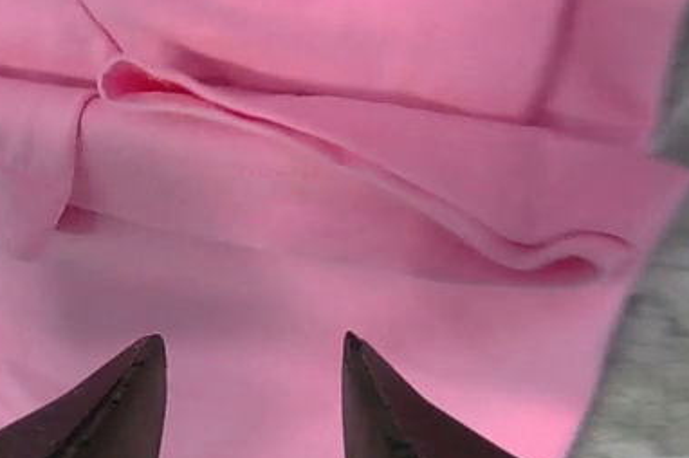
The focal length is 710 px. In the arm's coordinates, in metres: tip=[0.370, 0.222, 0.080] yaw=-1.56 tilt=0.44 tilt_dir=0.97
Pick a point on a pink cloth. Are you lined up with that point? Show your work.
Pink cloth: at (251, 103)
Going straight down, the gripper lands at: (315, 245)
Offset right in the picture ≈ -0.019 m
Offset up in the picture ≈ 0.034 m
Picture right, in the arm's axes = (cos(yaw), sin(yaw)) = (cos(-1.56), sin(-1.56)) = (0.011, -1.000)
Picture up, in the arm's axes = (-sin(yaw), cos(yaw)) = (1.000, 0.011)
Move = offset right × picture right + offset up × picture up = -0.019 × (0.011, -1.000) + 0.034 × (1.000, 0.011) = (0.034, 0.019) m
Target = tip + move = (0.370, 0.222) + (0.034, 0.019) = (0.404, 0.241) m
Length of the move = √(0.034² + 0.019²) = 0.039 m
Lined up (within 0.02 m)? 0.039 ≥ 0.02, so no
